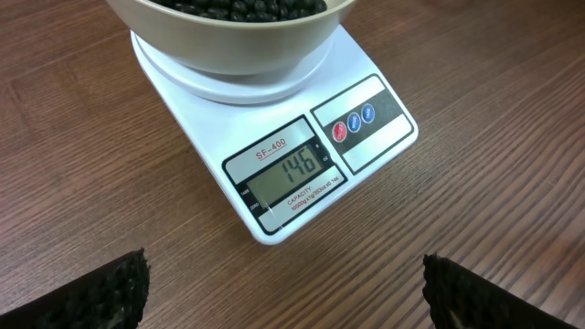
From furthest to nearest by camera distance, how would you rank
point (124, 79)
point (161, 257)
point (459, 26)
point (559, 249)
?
1. point (459, 26)
2. point (559, 249)
3. point (124, 79)
4. point (161, 257)

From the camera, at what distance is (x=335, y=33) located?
23.7 cm

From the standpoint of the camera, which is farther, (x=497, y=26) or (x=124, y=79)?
(x=497, y=26)

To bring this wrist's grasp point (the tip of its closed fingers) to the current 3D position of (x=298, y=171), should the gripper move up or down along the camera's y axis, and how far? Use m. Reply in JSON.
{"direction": "up", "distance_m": 0.030}

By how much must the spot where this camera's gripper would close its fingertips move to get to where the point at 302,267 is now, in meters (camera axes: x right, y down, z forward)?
(0.006, 0.035, 0.104)

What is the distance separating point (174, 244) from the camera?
0.617ft

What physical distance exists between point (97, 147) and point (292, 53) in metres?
0.15

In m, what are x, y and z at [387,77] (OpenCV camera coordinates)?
(0.083, -0.079, 0.265)

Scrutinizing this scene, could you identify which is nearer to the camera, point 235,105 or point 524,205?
point 235,105

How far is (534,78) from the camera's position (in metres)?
0.30

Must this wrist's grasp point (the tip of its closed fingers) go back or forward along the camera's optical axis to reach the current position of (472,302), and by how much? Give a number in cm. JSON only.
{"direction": "back", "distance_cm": 2.0}

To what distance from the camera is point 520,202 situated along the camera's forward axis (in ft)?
0.83

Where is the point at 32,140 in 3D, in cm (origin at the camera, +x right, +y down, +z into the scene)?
(-17.1, -1.6, 19.2)

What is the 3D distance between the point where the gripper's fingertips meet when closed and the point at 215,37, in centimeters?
10.2

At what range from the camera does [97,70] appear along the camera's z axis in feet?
0.71

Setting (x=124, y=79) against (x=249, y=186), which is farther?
(x=124, y=79)

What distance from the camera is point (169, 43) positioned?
5.53 inches

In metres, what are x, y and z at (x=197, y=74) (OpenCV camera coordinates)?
(-0.061, -0.058, 0.189)

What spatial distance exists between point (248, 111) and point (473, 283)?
161 millimetres

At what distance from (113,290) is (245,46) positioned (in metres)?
0.11

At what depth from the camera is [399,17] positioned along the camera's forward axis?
0.961 ft

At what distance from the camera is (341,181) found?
20.6cm

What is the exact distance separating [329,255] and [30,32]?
0.884ft

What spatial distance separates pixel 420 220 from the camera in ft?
0.75

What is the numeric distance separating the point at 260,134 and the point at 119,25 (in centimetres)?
15.0

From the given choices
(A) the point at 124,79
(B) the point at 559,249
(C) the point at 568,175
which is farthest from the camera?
(C) the point at 568,175

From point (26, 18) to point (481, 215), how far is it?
1.253 ft
